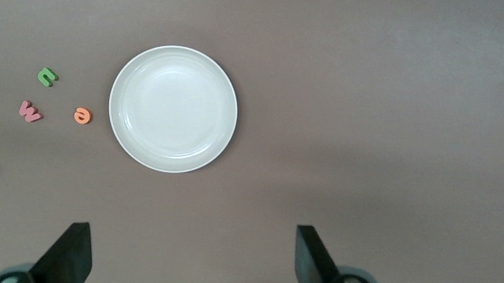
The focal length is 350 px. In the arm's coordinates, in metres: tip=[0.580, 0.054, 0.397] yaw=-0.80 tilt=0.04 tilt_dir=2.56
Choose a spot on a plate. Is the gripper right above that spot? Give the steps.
Plate: at (172, 99)
Going straight down, the gripper lands at: (219, 113)
Error right in the picture: about -0.074 m
Error up in the picture: about 0.022 m
Picture right, in the arm's axes = (cos(yaw), sin(yaw)) = (cos(-0.80), sin(-0.80)) = (0.697, -0.717)
Picture up, in the arm's axes = (-sin(yaw), cos(yaw)) = (0.717, 0.697)
Move = error right * picture right + error up * picture up = -0.074 * (0.697, -0.717) + 0.022 * (0.717, 0.697) = (-0.036, 0.068) m
New position = tip + move = (0.580, 0.054) + (-0.036, 0.068) = (0.544, 0.122) m
Length of the move = sqrt((-0.036)^2 + 0.068^2) = 0.077 m
Lined up (within 0.02 m)? 0.077 >= 0.02, so no
